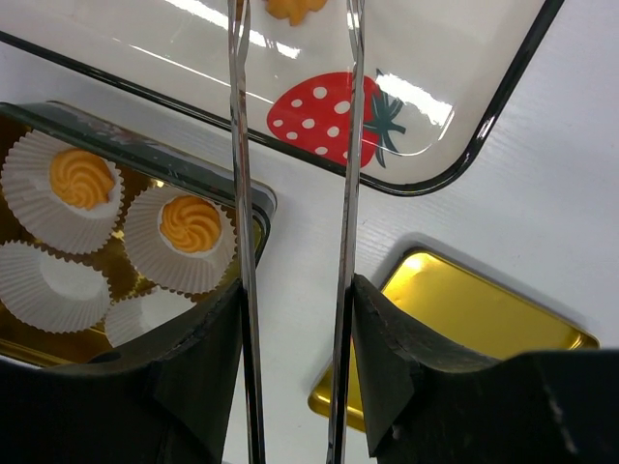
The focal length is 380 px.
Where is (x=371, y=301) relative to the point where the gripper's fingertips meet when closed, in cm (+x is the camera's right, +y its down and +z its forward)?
(2.3, 0.0, -3.7)

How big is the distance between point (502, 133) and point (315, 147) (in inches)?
4.74

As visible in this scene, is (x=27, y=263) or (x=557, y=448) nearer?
(x=557, y=448)

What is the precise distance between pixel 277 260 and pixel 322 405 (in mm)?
143

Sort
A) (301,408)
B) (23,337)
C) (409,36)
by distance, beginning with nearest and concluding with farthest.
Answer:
(409,36) < (23,337) < (301,408)

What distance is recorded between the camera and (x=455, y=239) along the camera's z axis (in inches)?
10.78

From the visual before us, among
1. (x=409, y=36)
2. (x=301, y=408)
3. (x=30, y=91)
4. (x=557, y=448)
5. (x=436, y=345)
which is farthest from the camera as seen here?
(x=301, y=408)

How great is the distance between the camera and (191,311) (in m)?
0.105

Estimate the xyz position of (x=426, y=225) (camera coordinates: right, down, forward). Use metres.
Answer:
(0.081, -0.007, 0.271)

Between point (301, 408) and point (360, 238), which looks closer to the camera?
point (360, 238)

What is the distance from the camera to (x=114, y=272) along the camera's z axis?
26.2 cm

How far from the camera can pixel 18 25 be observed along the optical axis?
0.744 ft

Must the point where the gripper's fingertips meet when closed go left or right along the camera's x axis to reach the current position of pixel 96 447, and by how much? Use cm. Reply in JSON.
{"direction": "left", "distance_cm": 2.5}

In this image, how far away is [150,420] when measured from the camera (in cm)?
6.2

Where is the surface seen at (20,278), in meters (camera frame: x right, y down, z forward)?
(-0.215, 0.032, 0.279)

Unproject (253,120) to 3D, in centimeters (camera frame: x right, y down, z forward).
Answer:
(-3.7, -7.3, 24.3)

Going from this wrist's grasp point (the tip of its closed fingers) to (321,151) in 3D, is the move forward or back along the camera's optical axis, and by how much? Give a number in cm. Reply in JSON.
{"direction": "forward", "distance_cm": 9.3}

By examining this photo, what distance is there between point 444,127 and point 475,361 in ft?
0.672

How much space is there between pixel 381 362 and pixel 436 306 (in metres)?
0.227

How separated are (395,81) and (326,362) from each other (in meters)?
0.226

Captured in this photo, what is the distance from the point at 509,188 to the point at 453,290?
8.5 cm

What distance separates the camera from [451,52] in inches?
8.83

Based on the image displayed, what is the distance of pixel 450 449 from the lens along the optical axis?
0.176ft

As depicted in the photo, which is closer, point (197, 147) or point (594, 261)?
point (197, 147)

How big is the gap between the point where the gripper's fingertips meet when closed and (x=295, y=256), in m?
0.136

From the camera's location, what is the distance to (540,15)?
209 millimetres

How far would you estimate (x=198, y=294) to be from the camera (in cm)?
26.6
